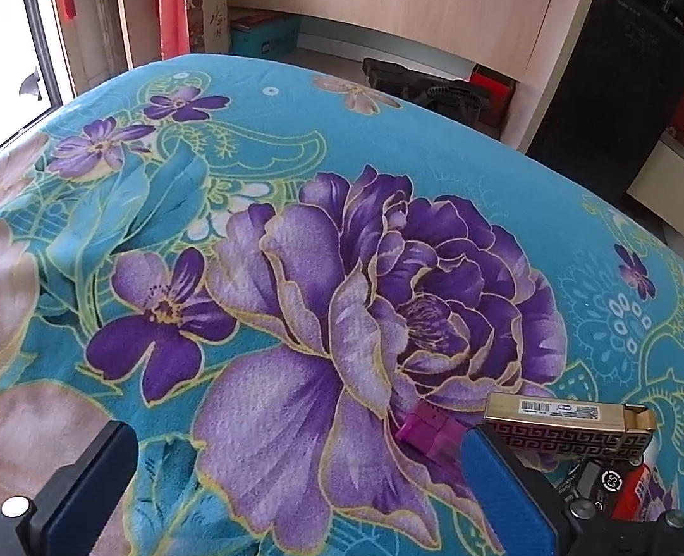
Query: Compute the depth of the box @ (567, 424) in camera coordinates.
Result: 13.0cm
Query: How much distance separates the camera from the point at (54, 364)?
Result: 13.1cm
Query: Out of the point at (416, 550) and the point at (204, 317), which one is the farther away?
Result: the point at (204, 317)
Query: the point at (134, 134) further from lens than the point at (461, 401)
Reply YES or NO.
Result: YES
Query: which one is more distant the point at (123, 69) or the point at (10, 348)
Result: the point at (123, 69)
